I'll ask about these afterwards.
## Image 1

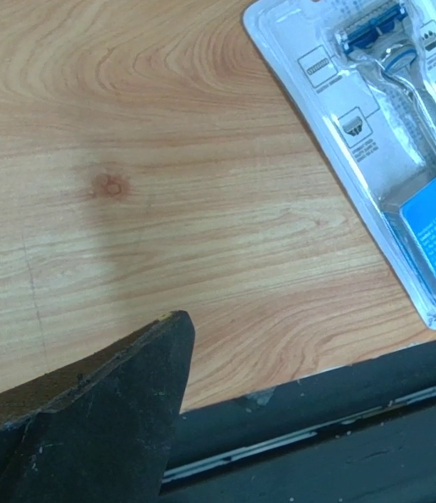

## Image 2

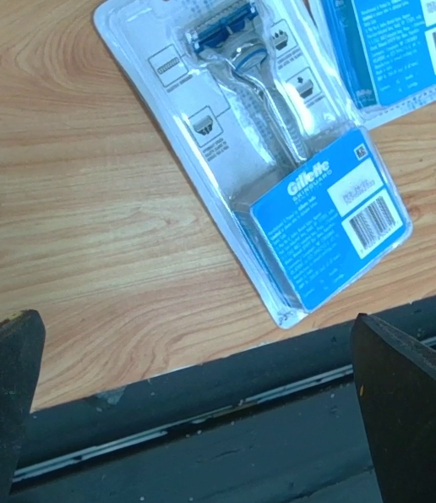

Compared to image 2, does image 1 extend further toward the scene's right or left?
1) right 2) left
2)
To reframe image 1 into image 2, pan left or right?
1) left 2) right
2)
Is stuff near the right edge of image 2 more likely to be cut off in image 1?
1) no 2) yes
2)
